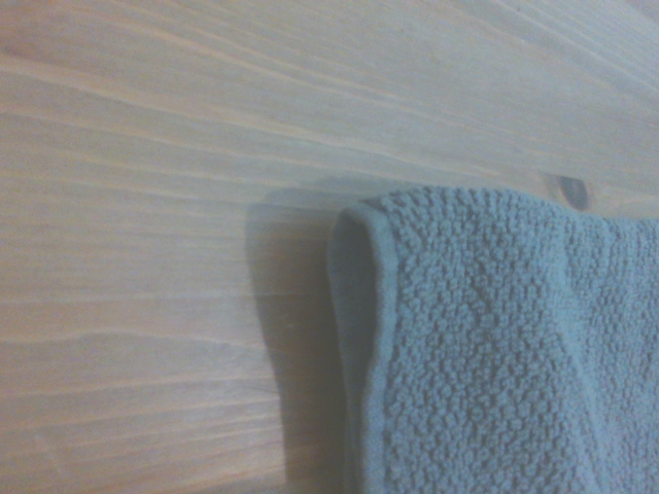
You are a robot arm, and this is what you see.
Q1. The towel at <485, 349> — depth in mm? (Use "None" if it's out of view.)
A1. Around 167 millimeters

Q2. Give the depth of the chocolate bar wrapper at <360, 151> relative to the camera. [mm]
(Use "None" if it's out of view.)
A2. None

